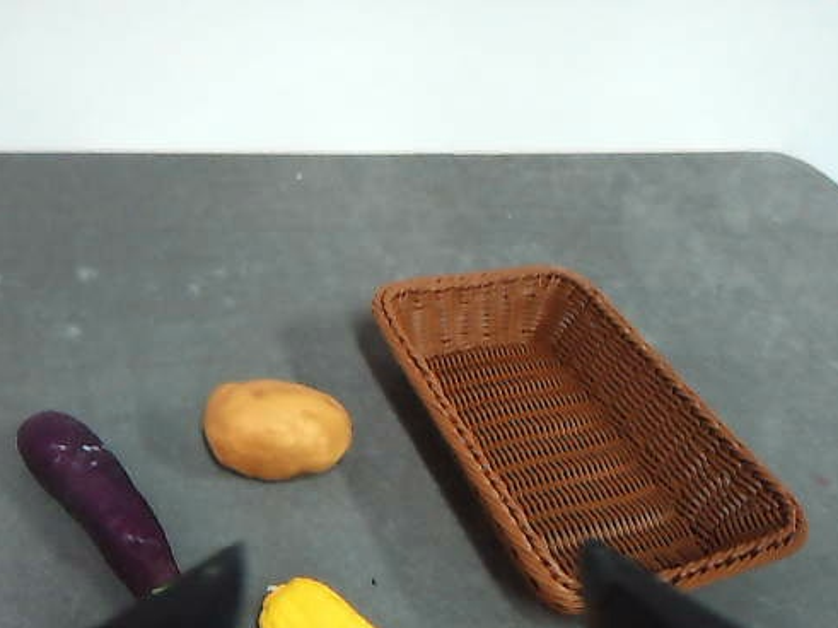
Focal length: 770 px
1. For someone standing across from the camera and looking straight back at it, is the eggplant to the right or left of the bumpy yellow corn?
Right
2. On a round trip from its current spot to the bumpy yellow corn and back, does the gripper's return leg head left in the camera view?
No
